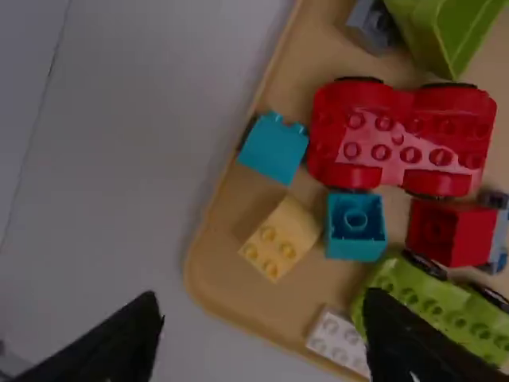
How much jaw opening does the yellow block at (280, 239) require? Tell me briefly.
I'd estimate 33 mm.
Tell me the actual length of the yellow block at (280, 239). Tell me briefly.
Roughly 49 mm at its longest.
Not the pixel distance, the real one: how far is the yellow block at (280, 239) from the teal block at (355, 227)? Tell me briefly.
My estimate is 46 mm.
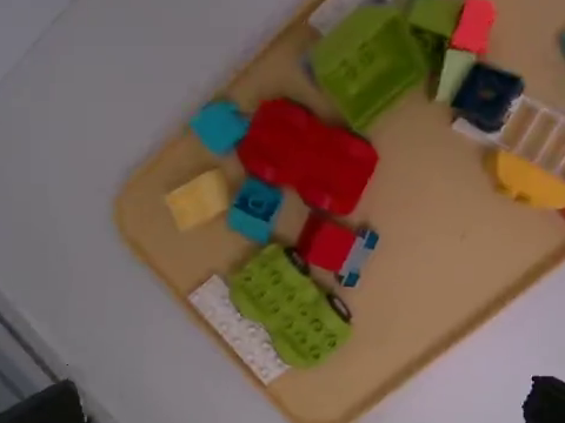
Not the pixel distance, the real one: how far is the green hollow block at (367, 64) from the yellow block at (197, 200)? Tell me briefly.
My estimate is 160 mm.
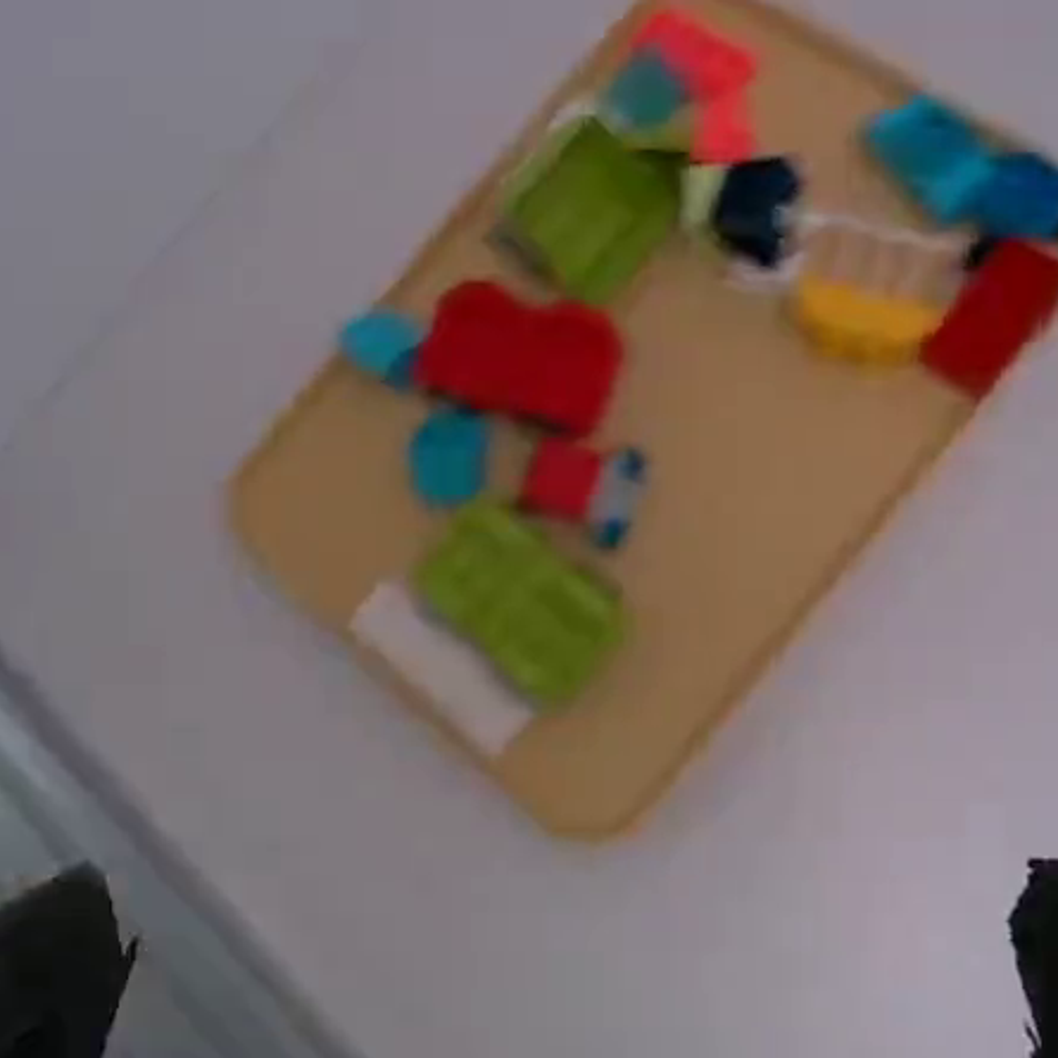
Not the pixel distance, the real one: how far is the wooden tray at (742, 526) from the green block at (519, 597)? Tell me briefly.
My estimate is 107 mm.
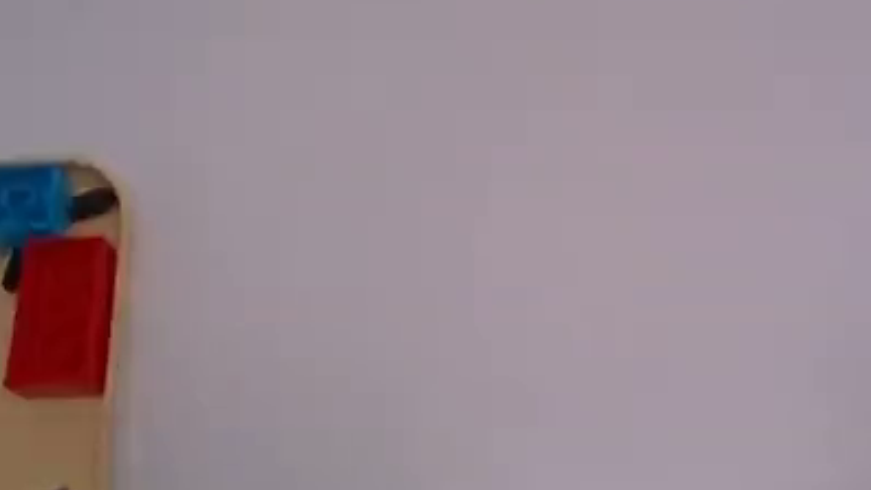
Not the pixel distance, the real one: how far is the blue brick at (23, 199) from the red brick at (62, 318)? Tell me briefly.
My estimate is 59 mm.
